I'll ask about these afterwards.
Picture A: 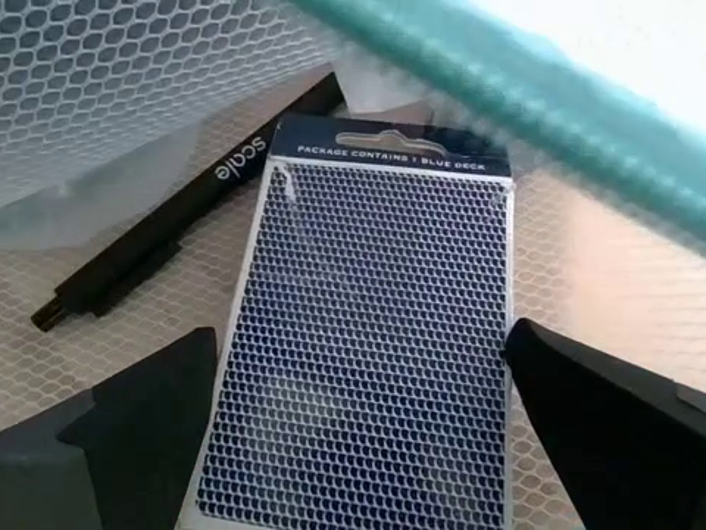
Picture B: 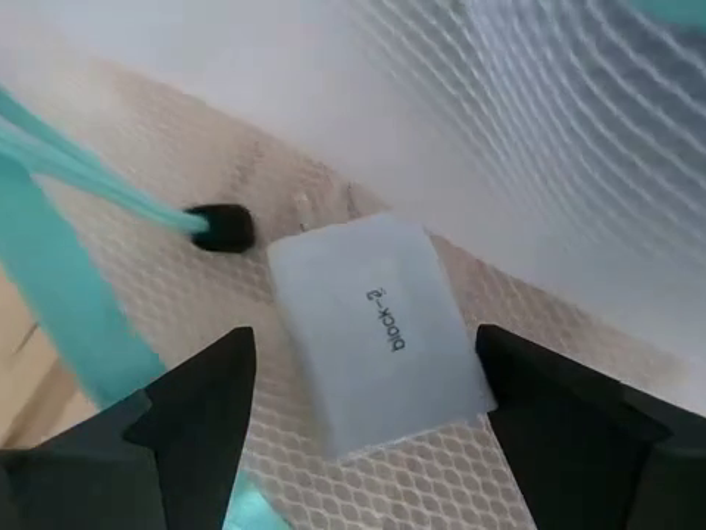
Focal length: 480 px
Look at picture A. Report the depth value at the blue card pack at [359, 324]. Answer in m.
0.115 m

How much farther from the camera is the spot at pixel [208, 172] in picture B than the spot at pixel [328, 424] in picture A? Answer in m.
0.027 m

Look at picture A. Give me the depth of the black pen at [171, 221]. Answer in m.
0.131 m

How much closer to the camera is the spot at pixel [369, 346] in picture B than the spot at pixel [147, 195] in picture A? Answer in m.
0.039 m

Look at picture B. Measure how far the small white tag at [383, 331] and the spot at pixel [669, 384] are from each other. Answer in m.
0.073 m

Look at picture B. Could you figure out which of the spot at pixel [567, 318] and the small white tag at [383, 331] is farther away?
the spot at pixel [567, 318]

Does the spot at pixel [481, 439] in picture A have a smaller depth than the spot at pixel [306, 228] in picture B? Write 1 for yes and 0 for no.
1

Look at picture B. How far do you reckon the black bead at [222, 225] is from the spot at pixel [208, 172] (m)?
0.022 m

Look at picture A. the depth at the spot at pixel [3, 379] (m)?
0.117 m

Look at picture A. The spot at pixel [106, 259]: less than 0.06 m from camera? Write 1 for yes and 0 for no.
0

